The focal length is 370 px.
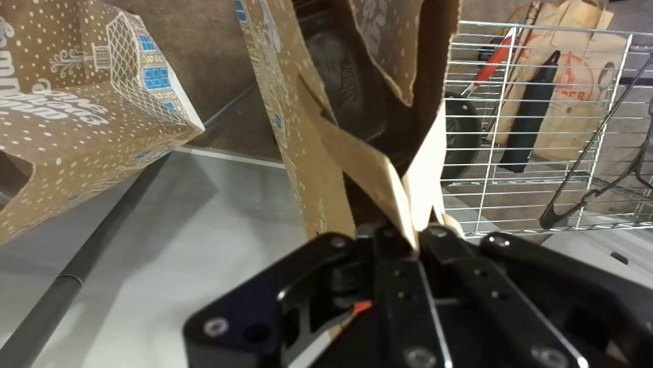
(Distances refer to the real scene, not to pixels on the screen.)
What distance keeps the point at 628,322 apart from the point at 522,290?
2.7 cm

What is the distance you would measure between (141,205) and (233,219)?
9.34 inches

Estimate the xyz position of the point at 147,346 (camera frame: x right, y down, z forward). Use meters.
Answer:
(-0.265, 0.237, 0.547)

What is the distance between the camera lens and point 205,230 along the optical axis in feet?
3.007

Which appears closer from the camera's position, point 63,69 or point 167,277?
point 63,69

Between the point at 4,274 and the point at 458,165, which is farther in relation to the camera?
the point at 458,165

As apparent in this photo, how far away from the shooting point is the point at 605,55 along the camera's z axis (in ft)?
3.254

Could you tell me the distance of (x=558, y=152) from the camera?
3.405ft

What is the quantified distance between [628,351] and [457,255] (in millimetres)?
45

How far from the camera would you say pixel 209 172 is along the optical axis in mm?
1313

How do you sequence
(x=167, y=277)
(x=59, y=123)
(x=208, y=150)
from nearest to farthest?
(x=59, y=123)
(x=167, y=277)
(x=208, y=150)

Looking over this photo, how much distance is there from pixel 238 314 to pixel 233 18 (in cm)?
153.0

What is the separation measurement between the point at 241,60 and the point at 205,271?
98.8 centimetres

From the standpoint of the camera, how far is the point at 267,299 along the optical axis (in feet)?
0.309

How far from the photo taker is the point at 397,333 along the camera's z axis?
0.074 metres

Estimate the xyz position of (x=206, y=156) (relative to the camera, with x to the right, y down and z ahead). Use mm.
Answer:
(-486, -113, 1483)

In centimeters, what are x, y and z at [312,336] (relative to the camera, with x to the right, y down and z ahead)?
(-0.5, 4.6, 11.4)

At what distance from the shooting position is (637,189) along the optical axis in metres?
0.839

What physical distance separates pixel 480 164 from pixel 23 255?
1013 mm

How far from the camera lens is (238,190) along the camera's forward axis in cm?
120.0

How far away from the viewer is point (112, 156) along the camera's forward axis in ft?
1.046

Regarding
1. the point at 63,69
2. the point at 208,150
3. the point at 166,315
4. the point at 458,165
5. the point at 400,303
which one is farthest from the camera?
the point at 208,150

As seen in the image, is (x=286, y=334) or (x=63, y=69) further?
(x=63, y=69)
